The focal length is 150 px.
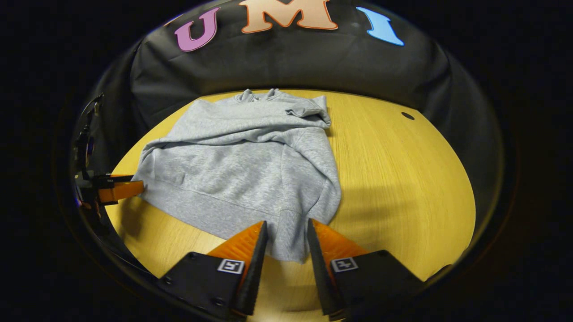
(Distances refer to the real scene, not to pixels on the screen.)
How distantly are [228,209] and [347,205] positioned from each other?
0.466ft

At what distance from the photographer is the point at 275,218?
0.145 metres

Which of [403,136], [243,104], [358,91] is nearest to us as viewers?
[403,136]

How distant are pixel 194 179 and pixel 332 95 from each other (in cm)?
49.7

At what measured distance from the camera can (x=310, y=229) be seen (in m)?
0.122

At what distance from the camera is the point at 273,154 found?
22.1 cm

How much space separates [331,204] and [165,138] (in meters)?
0.368

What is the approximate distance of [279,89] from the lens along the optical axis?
1.660 ft

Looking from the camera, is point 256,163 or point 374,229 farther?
point 256,163

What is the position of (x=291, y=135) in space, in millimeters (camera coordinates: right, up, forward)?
(8, 54, 228)

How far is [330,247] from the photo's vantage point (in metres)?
0.086

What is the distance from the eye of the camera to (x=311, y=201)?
160 mm

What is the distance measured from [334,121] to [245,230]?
29.3 cm

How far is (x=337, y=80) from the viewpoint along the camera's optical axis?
0.436m

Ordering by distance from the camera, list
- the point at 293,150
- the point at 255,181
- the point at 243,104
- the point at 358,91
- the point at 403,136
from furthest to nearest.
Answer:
the point at 358,91 → the point at 243,104 → the point at 403,136 → the point at 293,150 → the point at 255,181

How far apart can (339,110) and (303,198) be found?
0.994 feet

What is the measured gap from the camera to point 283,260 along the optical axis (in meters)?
0.107

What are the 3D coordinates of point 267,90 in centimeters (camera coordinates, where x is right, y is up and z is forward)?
(-7.6, 33.7, 50.0)

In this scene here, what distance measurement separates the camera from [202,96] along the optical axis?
0.574 meters

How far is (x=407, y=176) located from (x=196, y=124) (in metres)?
0.417

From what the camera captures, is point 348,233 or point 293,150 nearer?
point 348,233

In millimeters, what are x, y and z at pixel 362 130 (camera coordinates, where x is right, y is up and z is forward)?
(163, 83, 269)
